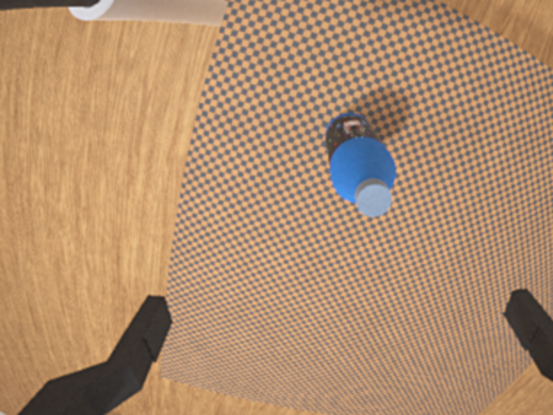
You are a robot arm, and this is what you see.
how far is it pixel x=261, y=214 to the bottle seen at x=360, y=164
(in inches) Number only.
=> 9.5
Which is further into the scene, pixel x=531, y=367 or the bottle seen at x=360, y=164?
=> pixel x=531, y=367
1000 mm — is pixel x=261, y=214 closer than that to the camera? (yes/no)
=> Yes.
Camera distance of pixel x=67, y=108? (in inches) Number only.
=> 50.6
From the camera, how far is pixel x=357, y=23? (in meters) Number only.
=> 0.391
